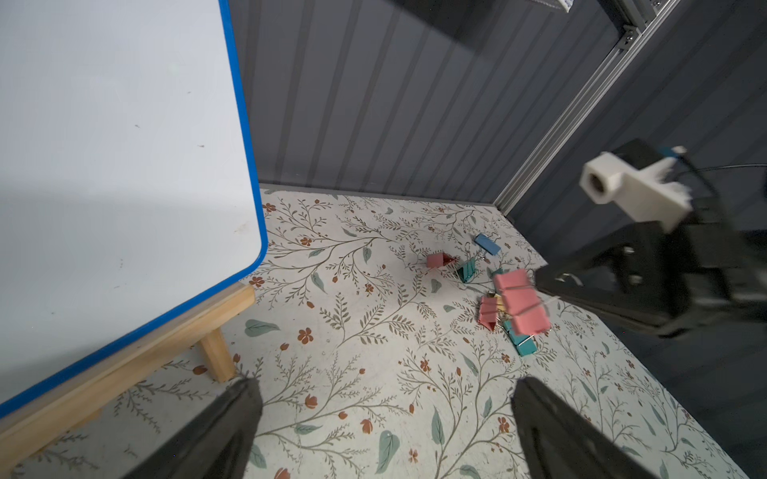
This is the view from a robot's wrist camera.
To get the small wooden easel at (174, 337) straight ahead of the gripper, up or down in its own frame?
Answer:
Go down.
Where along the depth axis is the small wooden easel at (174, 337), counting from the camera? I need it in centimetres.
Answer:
I'd say 16 cm.
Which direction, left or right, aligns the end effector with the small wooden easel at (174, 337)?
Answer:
Left.
